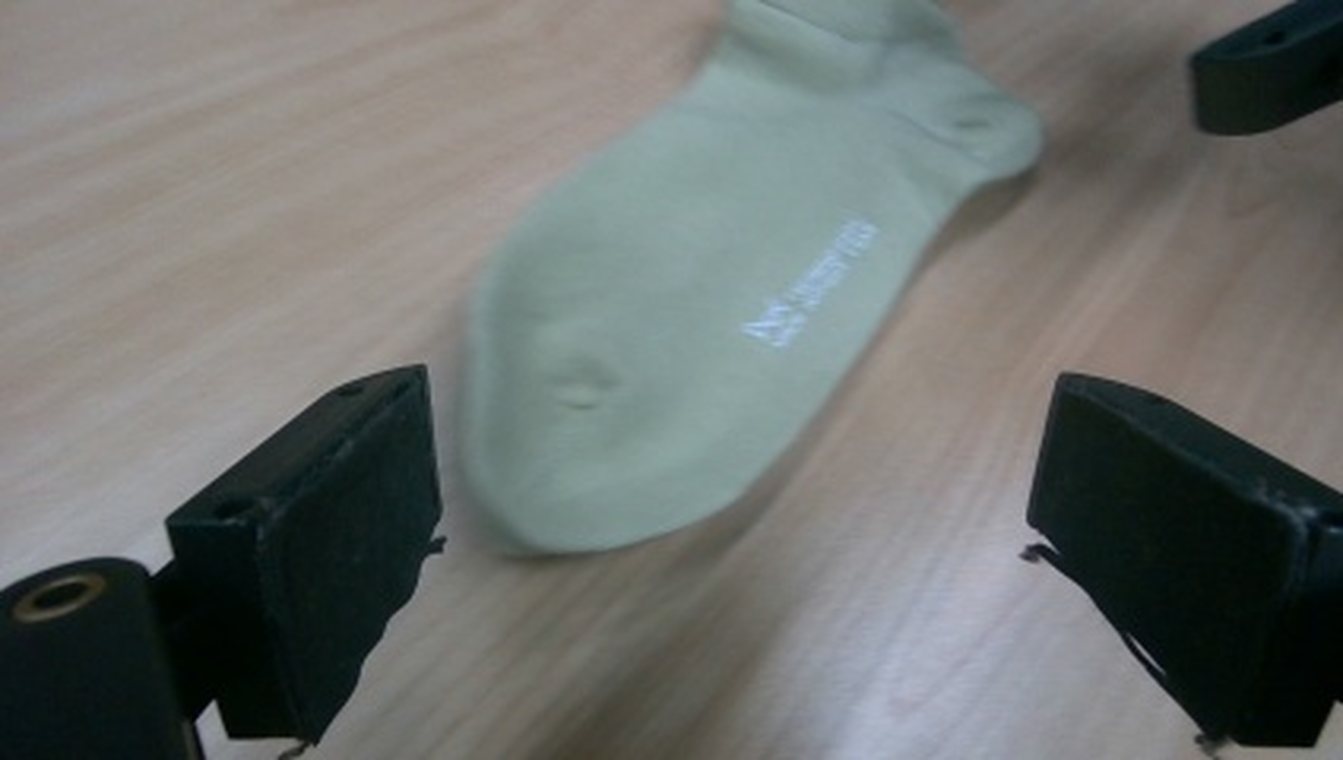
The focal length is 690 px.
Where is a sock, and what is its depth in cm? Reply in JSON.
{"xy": [692, 283], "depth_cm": 16.6}
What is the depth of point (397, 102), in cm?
17.8
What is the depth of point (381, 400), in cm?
8.3
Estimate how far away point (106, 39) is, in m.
0.173
